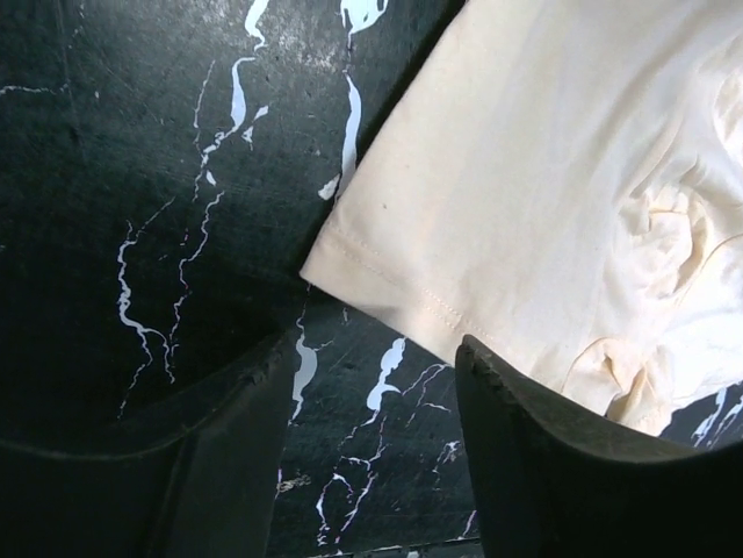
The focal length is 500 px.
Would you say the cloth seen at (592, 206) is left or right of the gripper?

right

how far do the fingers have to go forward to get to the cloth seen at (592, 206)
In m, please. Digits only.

0.068

